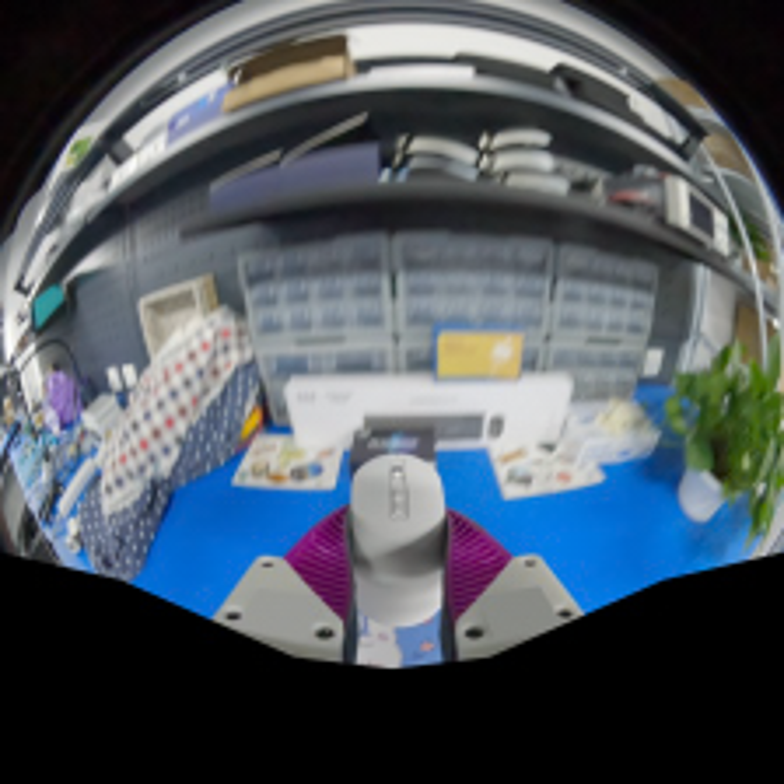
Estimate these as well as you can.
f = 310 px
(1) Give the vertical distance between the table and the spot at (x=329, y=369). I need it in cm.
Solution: about 14.1 cm
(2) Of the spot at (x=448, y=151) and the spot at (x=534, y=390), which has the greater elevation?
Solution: the spot at (x=448, y=151)
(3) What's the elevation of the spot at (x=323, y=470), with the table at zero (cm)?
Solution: about 0.0 cm
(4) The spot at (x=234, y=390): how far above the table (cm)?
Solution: about 12.7 cm
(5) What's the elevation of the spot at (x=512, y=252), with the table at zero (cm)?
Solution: about 35.3 cm
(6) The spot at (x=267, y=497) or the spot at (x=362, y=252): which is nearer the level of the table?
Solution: the spot at (x=267, y=497)
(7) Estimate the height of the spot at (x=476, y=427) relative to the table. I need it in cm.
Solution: about 5.0 cm
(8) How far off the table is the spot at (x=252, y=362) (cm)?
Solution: about 15.7 cm
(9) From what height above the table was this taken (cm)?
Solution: about 38.6 cm
